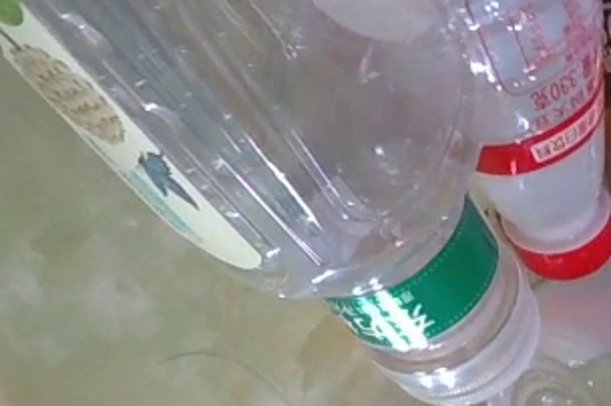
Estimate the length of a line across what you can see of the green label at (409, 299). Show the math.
Real size ~ 3.4 cm
Opposite edges: (360, 335), (494, 240)
Size in the image = sqrt((494 - 360)**2 + (335 - 240)**2) = 164 px
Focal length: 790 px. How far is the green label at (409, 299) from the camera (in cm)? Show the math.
Distance = focal length * real size / size in the image = 790 * 3.4 / 164 = 16.4 cm
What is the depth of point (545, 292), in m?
0.239
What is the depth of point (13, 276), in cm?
15.1
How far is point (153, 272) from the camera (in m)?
0.171
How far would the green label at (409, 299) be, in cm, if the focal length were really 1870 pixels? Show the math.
Distance = focal length * real size / size in the image = 1870 * 3.4 / 164 = 38.8 cm
